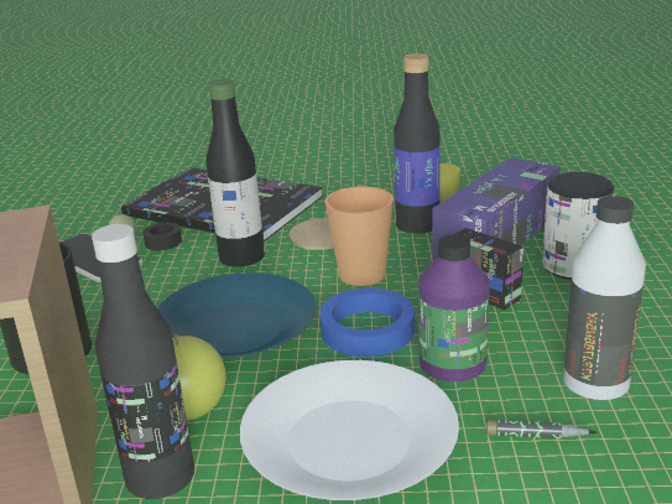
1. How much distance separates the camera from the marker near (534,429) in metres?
0.714 meters.
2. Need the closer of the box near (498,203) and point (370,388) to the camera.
Point (370,388).
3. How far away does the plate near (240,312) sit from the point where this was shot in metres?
0.933 meters.
